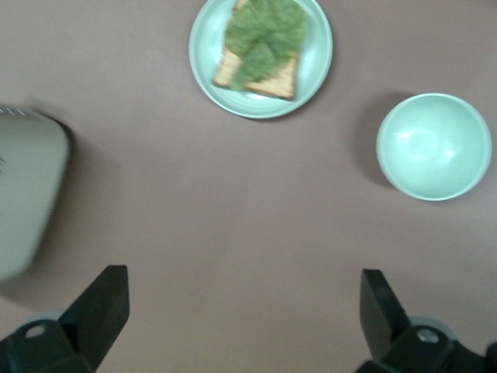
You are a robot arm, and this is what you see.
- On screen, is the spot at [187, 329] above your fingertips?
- no
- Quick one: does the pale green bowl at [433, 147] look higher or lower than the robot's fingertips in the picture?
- higher
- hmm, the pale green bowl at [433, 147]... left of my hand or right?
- right
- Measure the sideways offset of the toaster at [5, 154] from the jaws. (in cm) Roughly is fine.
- left by 31 cm
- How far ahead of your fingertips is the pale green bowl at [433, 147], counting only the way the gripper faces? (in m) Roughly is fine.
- 0.37 m
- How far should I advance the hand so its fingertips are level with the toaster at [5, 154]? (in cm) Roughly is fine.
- 31 cm
